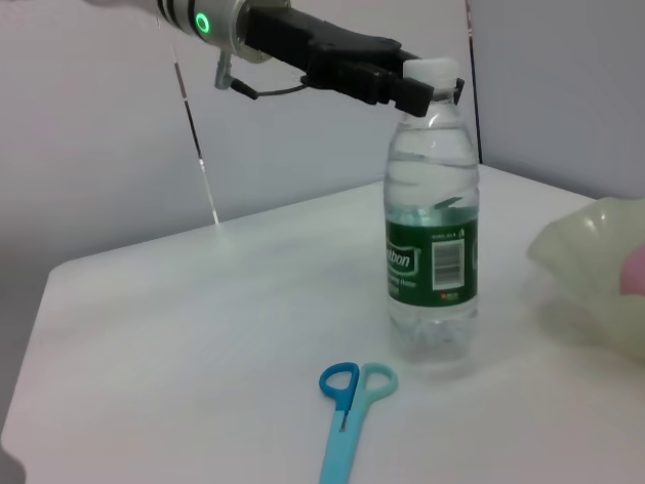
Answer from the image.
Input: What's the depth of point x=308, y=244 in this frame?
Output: 27.8 in
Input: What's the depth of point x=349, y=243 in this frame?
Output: 27.0 in
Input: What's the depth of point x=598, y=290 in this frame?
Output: 18.3 in
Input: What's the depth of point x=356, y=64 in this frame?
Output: 15.1 in
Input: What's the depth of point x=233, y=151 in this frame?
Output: 32.8 in
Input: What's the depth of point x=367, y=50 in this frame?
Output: 15.3 in
